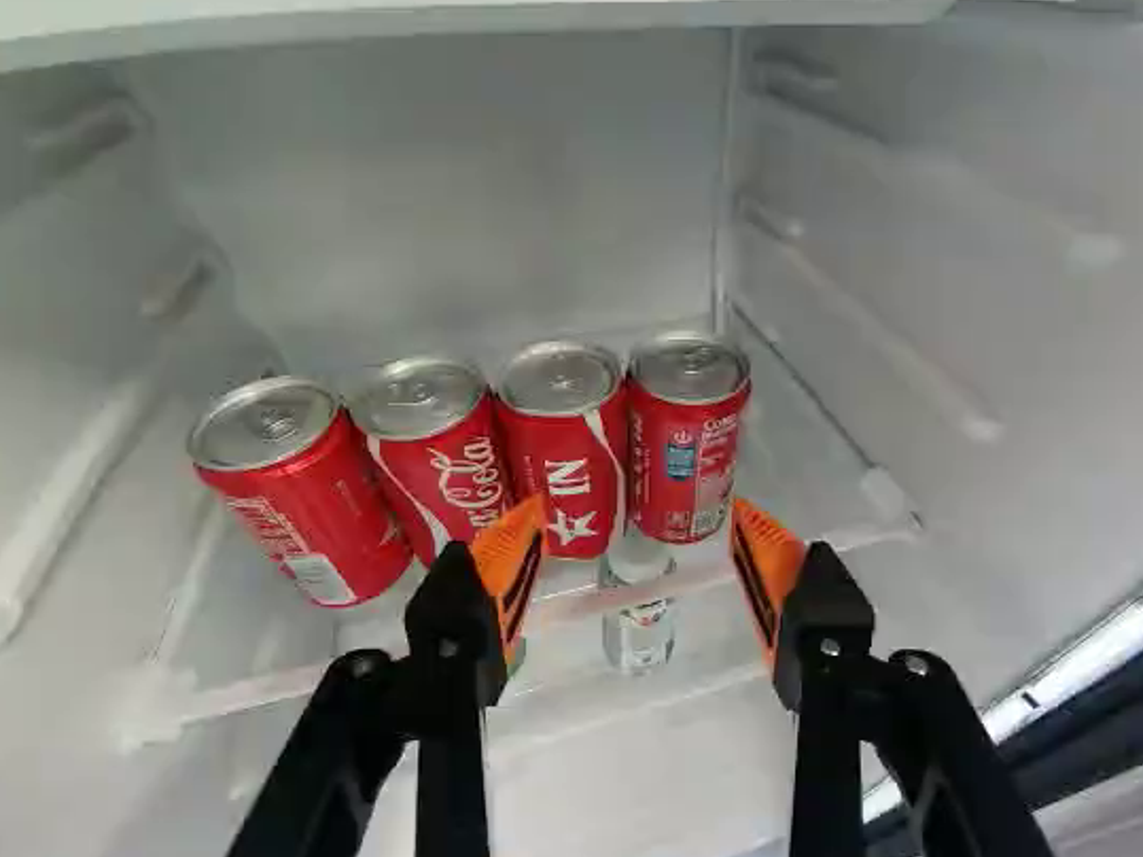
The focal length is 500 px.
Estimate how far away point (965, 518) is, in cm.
25.8
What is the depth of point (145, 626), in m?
0.226
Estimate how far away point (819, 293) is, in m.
0.335
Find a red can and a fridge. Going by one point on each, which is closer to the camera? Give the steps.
Red can: pixel (274, 446), depth ≈ 18.9 cm
Fridge: pixel (959, 160), depth ≈ 21.7 cm
Compare the depths: 18.9 < 21.7
Answer: red can
